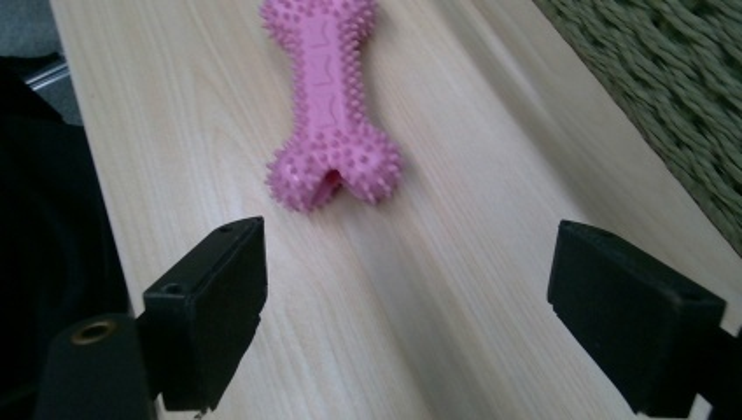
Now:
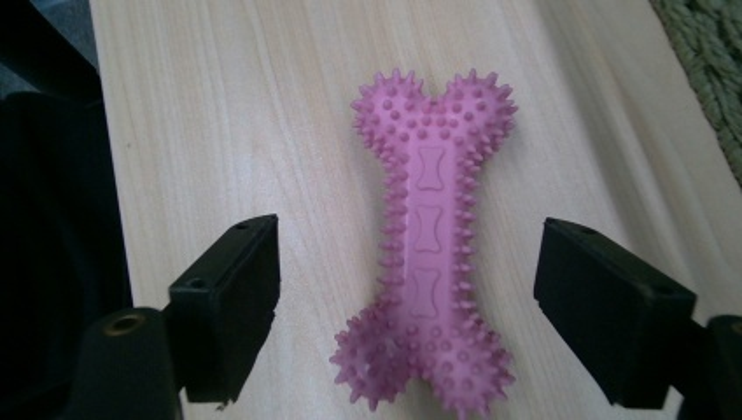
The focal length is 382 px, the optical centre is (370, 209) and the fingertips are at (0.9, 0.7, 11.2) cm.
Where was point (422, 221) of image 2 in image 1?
[316, 66]
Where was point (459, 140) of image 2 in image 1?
[335, 12]
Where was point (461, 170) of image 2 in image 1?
[341, 32]
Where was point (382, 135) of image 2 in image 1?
[281, 22]
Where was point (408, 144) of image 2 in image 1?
[300, 23]
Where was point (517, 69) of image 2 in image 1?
out of view
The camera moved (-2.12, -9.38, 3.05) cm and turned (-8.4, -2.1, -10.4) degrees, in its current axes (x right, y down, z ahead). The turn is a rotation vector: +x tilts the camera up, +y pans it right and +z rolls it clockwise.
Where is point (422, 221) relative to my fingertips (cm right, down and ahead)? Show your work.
Same point in image 1: (316, 66)
Lens distortion: small
Without the rotation = (316, 66) rotated by (8.4, 2.1, 10.4) degrees = (361, -8)
Parallax in y = -8 − 221 = -229 px
Pixels from centre = -8 − 209 = -217 px
Depth = (focal length × move down − pixels from centre × move ahead) ÷ parallax = (382 × (-9.38) − (-217) × 3.05) ÷ (-229) = (-3583.16 − (-661.85)) ÷ (-229) = -2921.31 ÷ (-229) = 12.8 cm
Right of the camera = (x − centre x) × depth ÷ focal length = (422 − 370) × 12.8 ÷ 382 = 1.7 cm
Down from the camera = (y − centre y) × depth ÷ focal length = (221 − 209) × 12.8 ÷ 382 = 0.4 cm
Offset = (right, down, depth) − fingertips = (1.7, 0.4, 12.8) − (0.9, 0.7, 11.2) = (0.8, -0.3, 1.6) cm
If I closed now, would that point be between the fingertips? no
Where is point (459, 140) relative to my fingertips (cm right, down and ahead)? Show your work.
Same point in image 1: (335, 12)
Lens distortion: small
Without the rotation = (335, 12) rotated by (8.4, 2.1, 10.4) degrees = (391, -67)
Parallax in y = -67 − 140 = -207 px
Pixels from centre = -67 − 209 = -276 px
Depth = (focal length × move down − pixels from centre × move ahead) ÷ parallax = (382 × (-9.38) − (-276) × 3.05) ÷ (-207) = (-3583.16 − (-841.8)) ÷ (-207) = -2741.36 ÷ (-207) = 13.2 cm
Right of the camera = (x − centre x) × depth ÷ focal length = (459 − 370) × 13.2 ÷ 382 = 3.1 cm
Down from the camera = (y − centre y) × depth ÷ focal length = (140 − 209) × 13.2 ÷ 382 = -2.4 cm
Offset = (right, down, depth) − fingertips = (3.1, -2.4, 13.2) − (0.9, 0.7, 11.2) = (2.2, -3.1, 2.0) cm
If I closed now, would that point be between the fingertips? no
